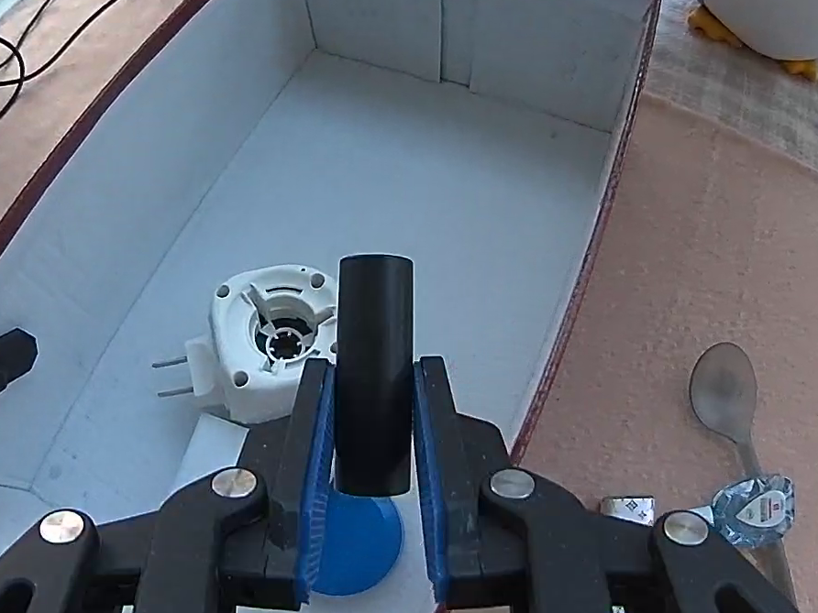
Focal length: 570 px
What is the distance between the camera and the black tube at pixel column 377, row 285 in mm? No need to be exact.
approximately 116 mm
What width must the gripper clear to close on the black tube at pixel column 377, row 285 in mm? No need to be exact.
approximately 16 mm
